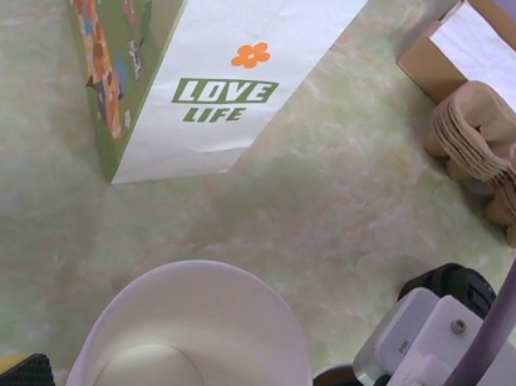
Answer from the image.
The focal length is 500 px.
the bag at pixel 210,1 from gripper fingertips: 21 cm.
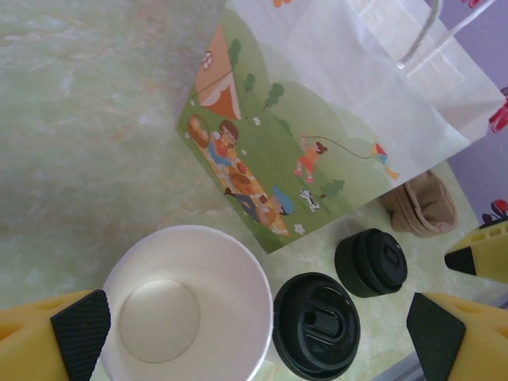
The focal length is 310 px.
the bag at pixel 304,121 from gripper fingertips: 20 cm.
